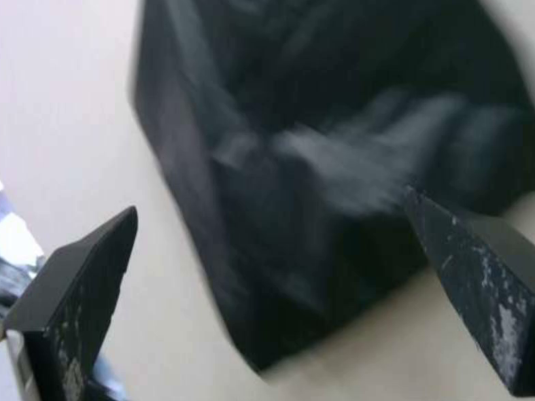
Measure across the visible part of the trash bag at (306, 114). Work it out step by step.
Real size ≈ 34.7 cm
Edges: (164, 175), (499, 32)
Size in pixels = √((499 - 164)² + (175 - 32)²) = 364 px
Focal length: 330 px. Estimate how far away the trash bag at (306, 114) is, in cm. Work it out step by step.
Distance from the camera = focal length · real size / size in pixels = 330 · 34.7 / 364 = 31.5 cm
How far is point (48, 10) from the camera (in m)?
0.468
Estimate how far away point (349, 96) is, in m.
0.296
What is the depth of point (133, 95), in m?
0.415
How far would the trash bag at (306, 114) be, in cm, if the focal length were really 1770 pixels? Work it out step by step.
Distance from the camera = focal length · real size / size in pixels = 1770 · 34.7 / 364 = 168.7 cm
